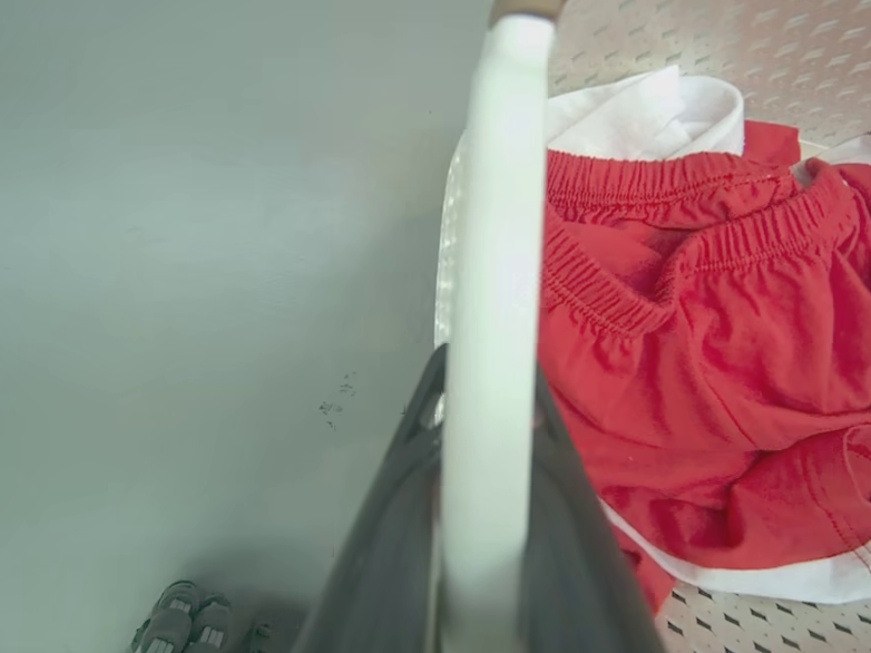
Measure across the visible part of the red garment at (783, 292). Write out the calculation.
Actual size ~ 17.1 cm
Opposite edges: (772, 127), (801, 560)
Apparent size = sqrt((801 - 772)**2 + (560 - 127)**2) = 434 px
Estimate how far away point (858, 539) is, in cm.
20.4
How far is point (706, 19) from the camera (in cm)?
17.9
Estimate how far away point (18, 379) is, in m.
0.299
